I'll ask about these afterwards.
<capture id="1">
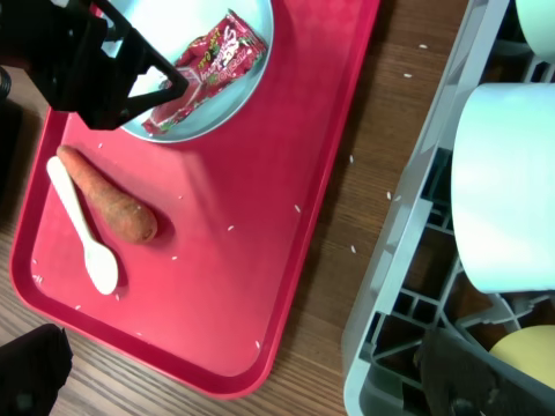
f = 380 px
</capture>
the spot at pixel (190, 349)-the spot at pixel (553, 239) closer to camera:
The spot at pixel (553, 239).
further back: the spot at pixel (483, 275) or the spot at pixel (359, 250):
The spot at pixel (359, 250).
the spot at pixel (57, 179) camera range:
368 mm.
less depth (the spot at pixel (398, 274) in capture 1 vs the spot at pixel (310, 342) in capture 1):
The spot at pixel (398, 274) in capture 1.
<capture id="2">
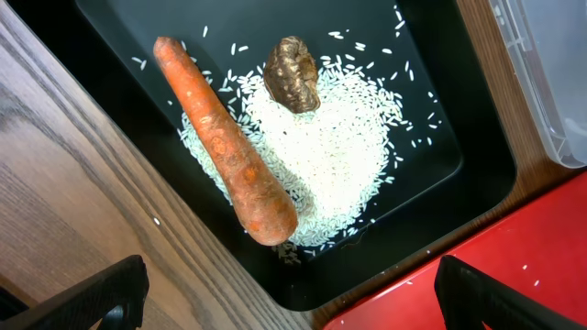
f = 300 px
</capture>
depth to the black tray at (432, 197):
228 mm.
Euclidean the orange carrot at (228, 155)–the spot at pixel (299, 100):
53 mm.
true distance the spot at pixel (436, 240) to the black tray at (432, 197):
40 mm.
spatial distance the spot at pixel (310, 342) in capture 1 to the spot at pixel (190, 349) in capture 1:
111 mm.
